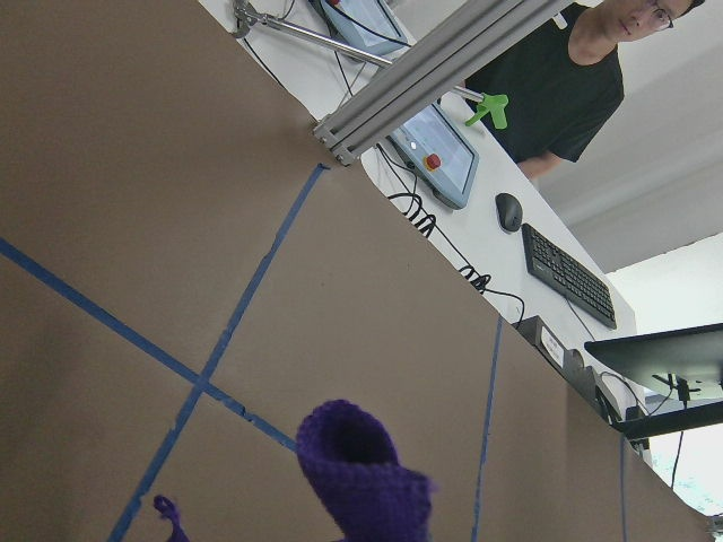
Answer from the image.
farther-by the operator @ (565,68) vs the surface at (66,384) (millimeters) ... 1163
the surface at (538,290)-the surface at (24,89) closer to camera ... surface at (24,89)
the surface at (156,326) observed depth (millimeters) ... 457
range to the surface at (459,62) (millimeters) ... 581
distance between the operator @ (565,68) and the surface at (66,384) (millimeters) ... 1584
